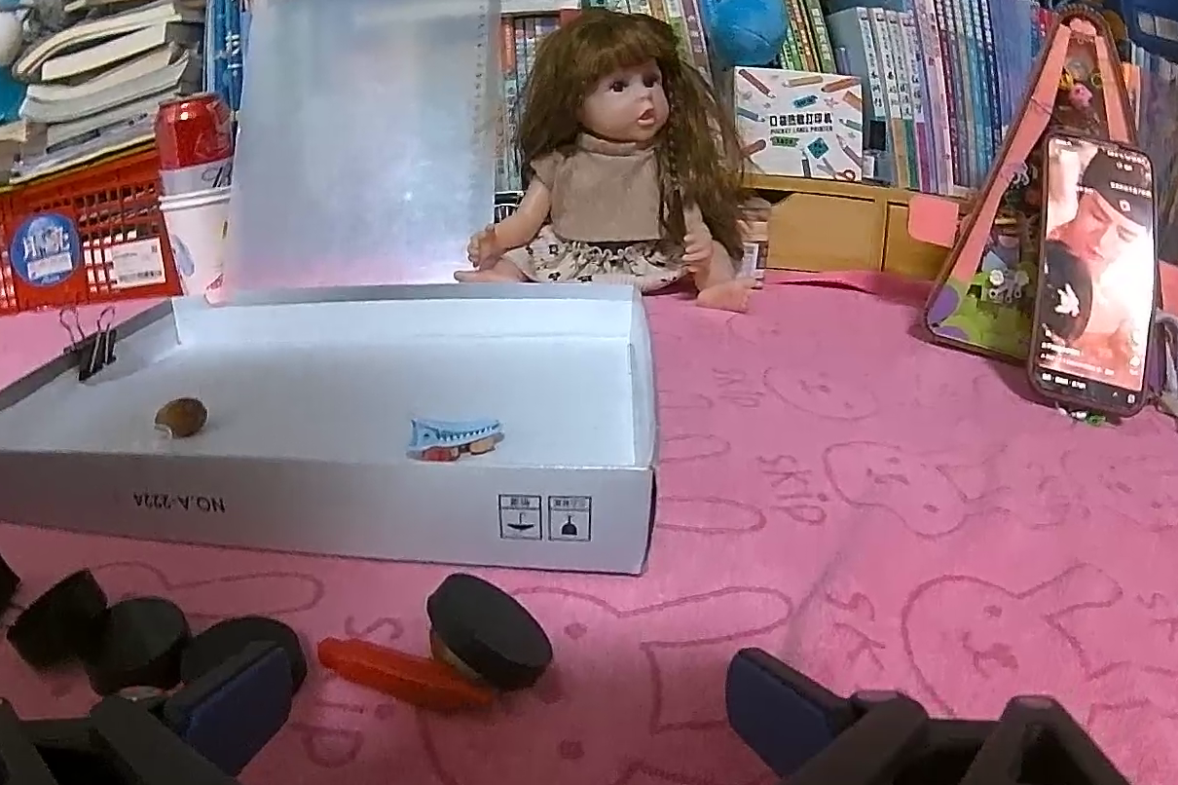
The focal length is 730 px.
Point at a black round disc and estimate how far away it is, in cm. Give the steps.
Location: (493, 636)
Opposite edges: (436, 589), (542, 674)
Span in pixels = √((542 - 436)² + (674 - 589)²) = 136 px
Actual span ≈ 3.3 cm
Distance = focal length × actual span / span in pixels = 730 × 3.3 / 136 = 17.7 cm
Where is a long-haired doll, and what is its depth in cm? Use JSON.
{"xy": [633, 161], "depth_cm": 50.5}
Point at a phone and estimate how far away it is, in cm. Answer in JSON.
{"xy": [1098, 297], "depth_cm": 31.0}
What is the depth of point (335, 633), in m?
0.197
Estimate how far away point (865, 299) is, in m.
0.538
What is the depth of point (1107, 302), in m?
0.307
